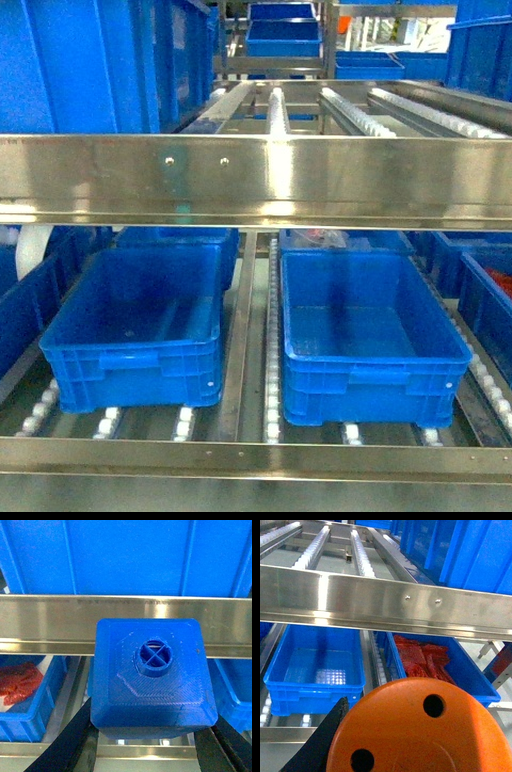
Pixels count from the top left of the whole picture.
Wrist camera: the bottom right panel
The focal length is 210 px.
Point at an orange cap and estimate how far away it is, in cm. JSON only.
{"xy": [415, 730], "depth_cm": 6.7}
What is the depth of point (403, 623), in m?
0.40
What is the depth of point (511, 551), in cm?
33.2
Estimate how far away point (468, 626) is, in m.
0.39
